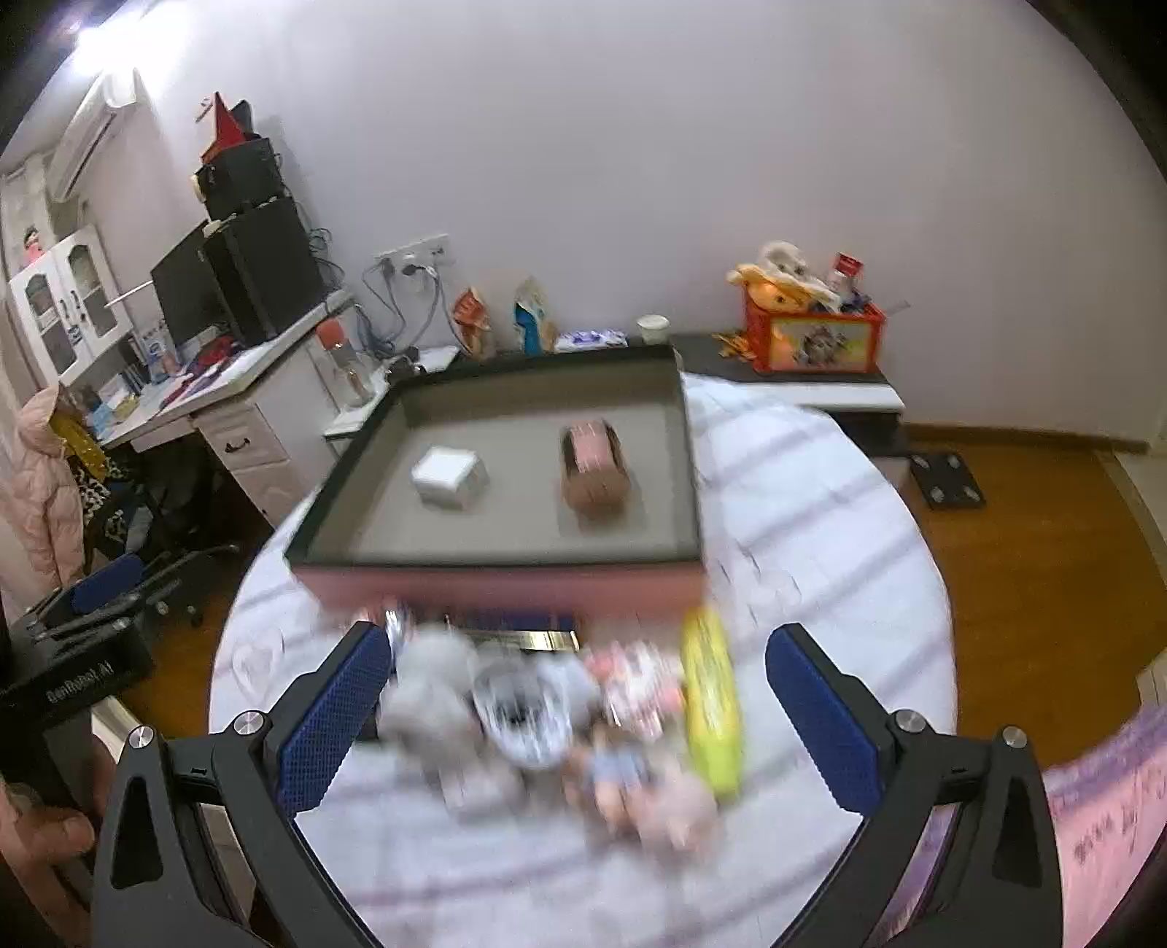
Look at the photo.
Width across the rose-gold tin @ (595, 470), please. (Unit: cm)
4.2
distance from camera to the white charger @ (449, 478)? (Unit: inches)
13.6
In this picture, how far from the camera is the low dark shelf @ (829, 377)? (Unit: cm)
92.6
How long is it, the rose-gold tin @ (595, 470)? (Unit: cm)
7.2
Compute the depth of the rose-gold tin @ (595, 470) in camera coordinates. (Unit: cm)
29.3
